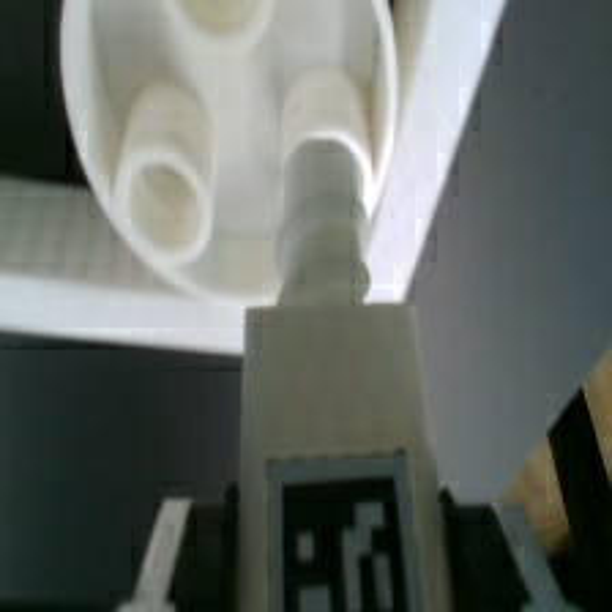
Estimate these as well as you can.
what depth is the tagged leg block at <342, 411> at 0.080m.
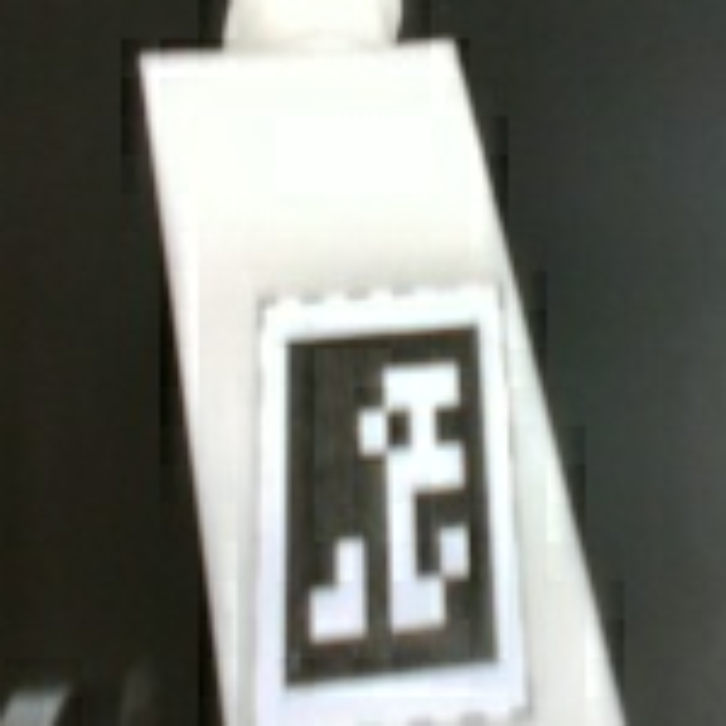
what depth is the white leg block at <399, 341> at 0.080m.
